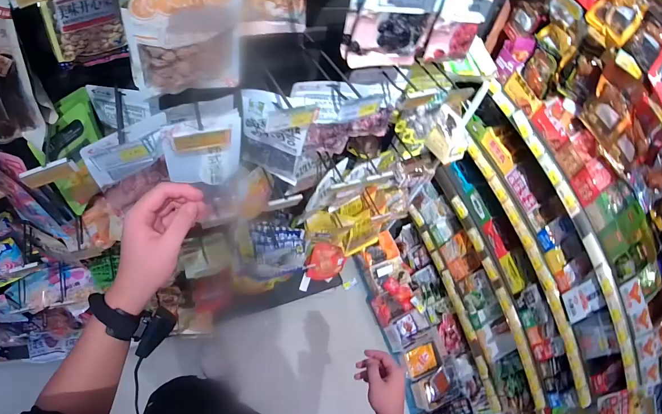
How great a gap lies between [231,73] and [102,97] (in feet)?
0.875

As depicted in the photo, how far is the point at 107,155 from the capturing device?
0.409 metres

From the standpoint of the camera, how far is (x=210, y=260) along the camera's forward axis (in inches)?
39.90

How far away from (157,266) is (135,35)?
0.292 meters

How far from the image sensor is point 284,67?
723 mm

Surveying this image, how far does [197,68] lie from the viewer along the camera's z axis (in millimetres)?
448

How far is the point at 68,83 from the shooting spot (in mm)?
462

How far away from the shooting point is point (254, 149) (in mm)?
717

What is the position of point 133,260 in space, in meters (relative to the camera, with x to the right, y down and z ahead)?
(-0.218, 0.062, 0.341)

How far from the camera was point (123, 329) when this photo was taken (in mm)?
330

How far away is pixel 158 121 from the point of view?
502 mm

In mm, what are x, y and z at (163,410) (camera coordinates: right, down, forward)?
(-321, 434, 573)

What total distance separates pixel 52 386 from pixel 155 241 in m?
0.233

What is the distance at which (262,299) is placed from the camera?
160.1 centimetres

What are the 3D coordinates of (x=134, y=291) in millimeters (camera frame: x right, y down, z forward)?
(-217, 99, 340)
